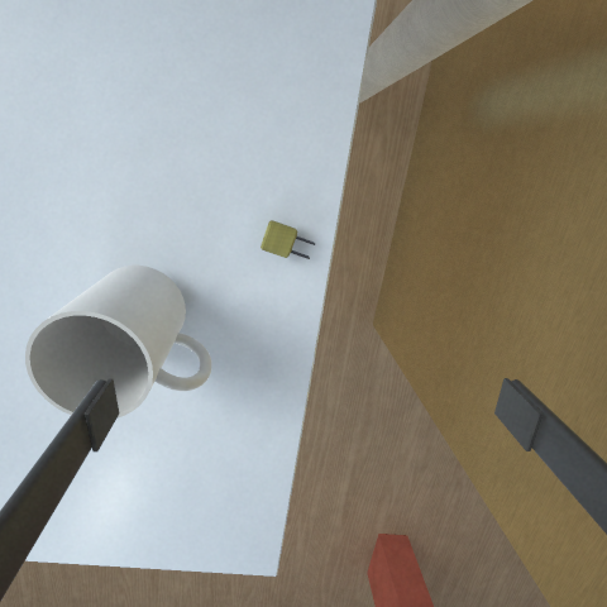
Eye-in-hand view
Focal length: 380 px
What is the remaining forward travel for the fingers to reach the mug at pixel 110,349 (cm)? 21.4 cm more.
distance left right from fingers to the plug at pixel 281,239 (cm)? Something like 0.2 cm left.
How does the arm need to move the fingertips, in the gripper frame, to reach pixel 257,10 (cm)? About 1.9 cm left, 15.1 cm up and 24.6 cm forward.
